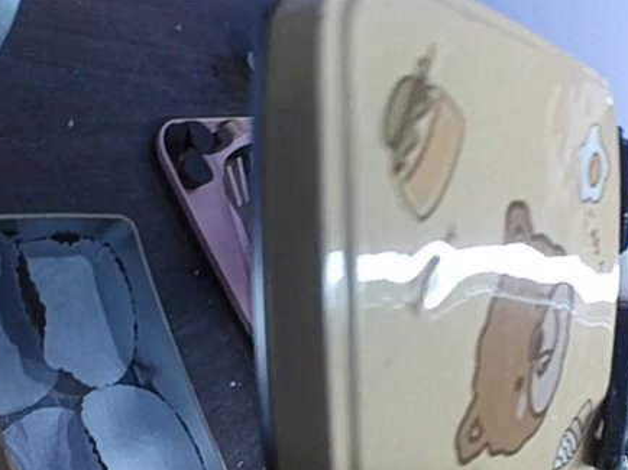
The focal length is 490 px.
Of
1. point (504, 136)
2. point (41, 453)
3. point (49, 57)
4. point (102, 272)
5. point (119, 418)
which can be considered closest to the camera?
point (504, 136)

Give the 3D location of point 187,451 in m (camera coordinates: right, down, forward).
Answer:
(-0.077, 0.127, 0.264)

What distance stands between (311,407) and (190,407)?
22.7cm

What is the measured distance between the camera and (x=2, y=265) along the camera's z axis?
228 mm

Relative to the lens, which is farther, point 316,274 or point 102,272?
point 102,272

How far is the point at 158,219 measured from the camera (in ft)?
1.20

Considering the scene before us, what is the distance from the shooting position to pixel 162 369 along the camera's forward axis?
10.83 inches

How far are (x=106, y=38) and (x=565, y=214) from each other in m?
0.42

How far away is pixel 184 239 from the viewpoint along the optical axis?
1.250 ft

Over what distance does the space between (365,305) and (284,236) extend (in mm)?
14

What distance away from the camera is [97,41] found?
0.38 m

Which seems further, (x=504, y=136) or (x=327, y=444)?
(x=504, y=136)

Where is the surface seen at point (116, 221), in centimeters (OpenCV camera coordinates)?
(-11.8, -0.9, 27.7)

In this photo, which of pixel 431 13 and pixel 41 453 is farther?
pixel 41 453

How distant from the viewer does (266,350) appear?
6.4cm

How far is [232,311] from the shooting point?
38.9 cm

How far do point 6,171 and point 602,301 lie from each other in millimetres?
320

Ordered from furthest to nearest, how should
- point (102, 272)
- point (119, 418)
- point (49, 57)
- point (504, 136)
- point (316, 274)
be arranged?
point (49, 57) → point (102, 272) → point (119, 418) → point (504, 136) → point (316, 274)

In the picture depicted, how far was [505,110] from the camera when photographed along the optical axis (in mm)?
85

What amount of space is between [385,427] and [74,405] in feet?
0.75

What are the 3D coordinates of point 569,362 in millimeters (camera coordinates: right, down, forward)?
(64, 32, 108)

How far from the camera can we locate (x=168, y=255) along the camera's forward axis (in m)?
0.36

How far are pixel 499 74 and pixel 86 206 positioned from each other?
0.30 metres
